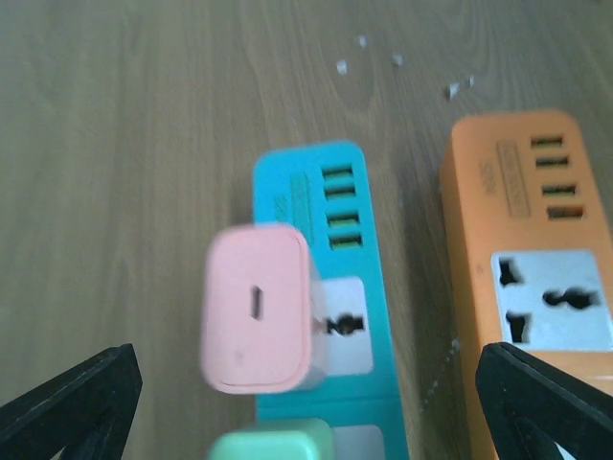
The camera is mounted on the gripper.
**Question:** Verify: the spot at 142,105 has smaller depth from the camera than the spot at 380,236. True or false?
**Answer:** false

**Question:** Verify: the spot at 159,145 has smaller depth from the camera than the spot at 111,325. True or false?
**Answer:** false

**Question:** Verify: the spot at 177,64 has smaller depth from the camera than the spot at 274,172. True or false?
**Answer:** false

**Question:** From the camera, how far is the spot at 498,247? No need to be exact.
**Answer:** roughly 13 cm

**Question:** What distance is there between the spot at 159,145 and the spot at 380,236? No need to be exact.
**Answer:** roughly 14 cm

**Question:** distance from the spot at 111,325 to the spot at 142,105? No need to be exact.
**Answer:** roughly 14 cm

